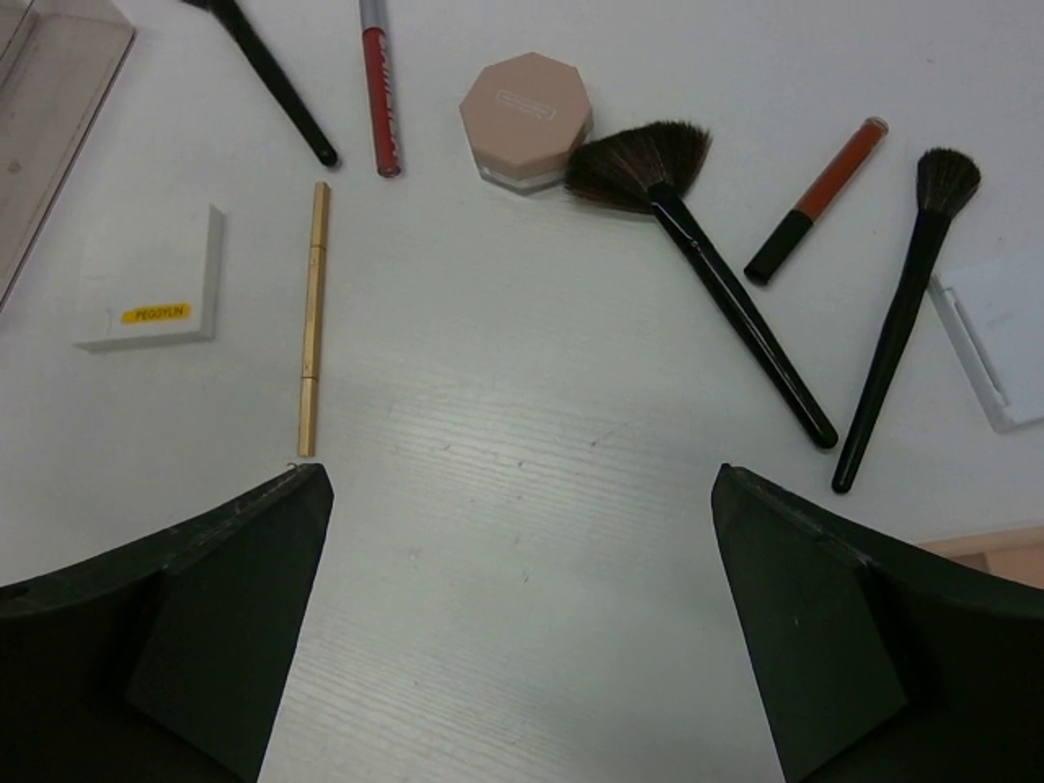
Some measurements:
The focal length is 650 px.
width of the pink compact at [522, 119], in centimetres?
6.3cm
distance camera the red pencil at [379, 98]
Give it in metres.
0.353m
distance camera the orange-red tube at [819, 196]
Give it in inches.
12.1in
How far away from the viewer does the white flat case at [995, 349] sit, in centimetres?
27.6cm
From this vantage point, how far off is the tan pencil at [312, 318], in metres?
0.331m
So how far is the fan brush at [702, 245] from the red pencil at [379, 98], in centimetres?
19.4cm
